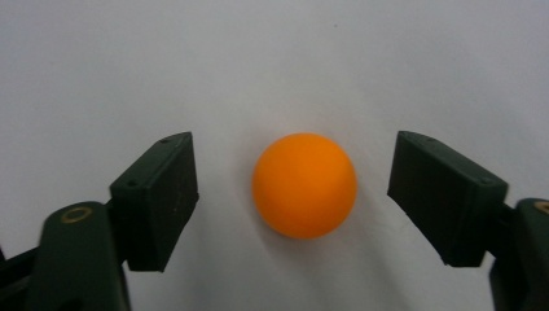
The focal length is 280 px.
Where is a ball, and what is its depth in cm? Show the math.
Position in the image: (304, 185)
Edge pixels: (304, 132), (304, 239)
Size in the image = 239 − 132 = 107 px
True size ≈ 4.0 cm
Distance from the camera = focal length × true size / size in the image = 280 × 4.0 / 107 = 10.5 cm
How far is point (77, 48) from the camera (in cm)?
14.1
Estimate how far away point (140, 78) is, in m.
0.139
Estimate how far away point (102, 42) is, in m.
0.142
